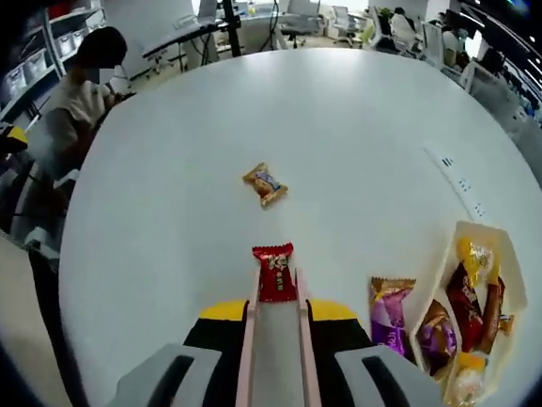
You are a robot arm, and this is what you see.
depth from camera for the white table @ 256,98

Depth: 282 mm.

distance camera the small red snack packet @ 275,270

About 142 mm from the camera.

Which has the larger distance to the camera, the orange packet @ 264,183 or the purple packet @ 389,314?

Looks like the orange packet.

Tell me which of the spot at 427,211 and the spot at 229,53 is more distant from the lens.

Probably the spot at 229,53.

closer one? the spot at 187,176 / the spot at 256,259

The spot at 256,259 is closer.

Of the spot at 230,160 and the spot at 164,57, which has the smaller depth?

The spot at 230,160, I think.

